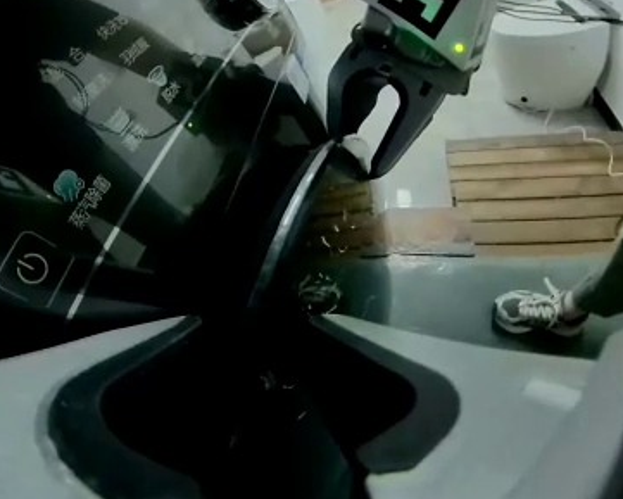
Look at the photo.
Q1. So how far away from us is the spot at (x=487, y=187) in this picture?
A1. 0.981 meters

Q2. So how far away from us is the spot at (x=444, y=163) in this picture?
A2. 1.201 meters

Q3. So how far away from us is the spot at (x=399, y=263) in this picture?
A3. 0.838 meters

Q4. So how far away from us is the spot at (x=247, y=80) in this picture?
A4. 0.132 meters

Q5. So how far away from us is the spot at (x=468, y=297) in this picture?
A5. 0.734 meters

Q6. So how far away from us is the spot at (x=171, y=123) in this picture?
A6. 0.088 meters

